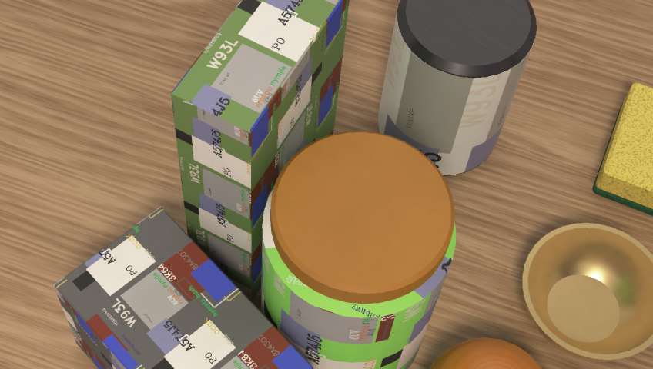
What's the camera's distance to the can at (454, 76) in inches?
Approximately 21.6 inches
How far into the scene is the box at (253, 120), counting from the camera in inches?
Approximately 17.5 inches
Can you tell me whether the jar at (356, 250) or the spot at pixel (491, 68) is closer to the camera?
The jar at (356, 250)
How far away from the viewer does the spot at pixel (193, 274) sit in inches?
Approximately 20.3 inches
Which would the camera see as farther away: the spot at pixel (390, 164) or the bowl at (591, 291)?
The bowl at (591, 291)
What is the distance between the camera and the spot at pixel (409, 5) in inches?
Approximately 22.2 inches
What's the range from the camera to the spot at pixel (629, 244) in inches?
Approximately 23.4 inches
